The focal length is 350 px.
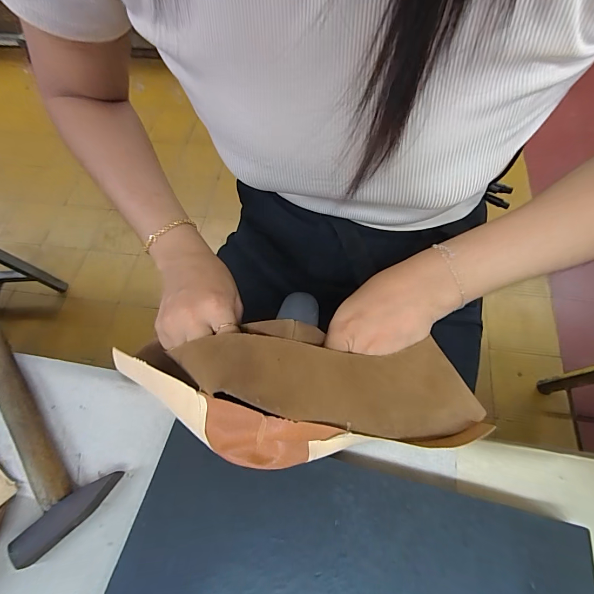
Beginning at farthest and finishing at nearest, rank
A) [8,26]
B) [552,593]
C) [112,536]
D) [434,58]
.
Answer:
[8,26]
[112,536]
[552,593]
[434,58]

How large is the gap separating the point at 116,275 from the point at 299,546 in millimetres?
1217

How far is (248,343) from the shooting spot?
25.1cm

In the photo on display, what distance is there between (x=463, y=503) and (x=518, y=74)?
0.264 m

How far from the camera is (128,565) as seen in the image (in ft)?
0.782

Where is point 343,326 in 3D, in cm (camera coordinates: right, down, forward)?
(3.6, 2.3, 27.1)

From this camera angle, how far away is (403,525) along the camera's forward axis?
242 mm

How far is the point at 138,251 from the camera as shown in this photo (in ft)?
4.151

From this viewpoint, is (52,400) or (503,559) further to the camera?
(52,400)

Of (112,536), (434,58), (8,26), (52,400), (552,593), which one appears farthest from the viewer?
(8,26)

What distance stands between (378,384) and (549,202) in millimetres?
183

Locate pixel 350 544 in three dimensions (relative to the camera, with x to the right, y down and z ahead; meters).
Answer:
(0.036, 0.167, 0.237)

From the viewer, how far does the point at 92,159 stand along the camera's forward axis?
13.18 inches

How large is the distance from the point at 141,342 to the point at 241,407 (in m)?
0.959

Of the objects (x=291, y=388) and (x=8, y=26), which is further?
(x=8, y=26)

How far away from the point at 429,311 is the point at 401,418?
0.085 metres

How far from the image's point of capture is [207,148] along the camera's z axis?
4.583 feet

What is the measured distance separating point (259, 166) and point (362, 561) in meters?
0.281

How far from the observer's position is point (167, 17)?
0.197m

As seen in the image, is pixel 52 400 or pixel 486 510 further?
pixel 52 400

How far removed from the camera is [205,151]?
1.396 meters

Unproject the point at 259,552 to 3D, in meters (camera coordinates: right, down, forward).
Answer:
(-0.026, 0.175, 0.240)

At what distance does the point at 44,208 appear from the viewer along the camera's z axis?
1449 mm
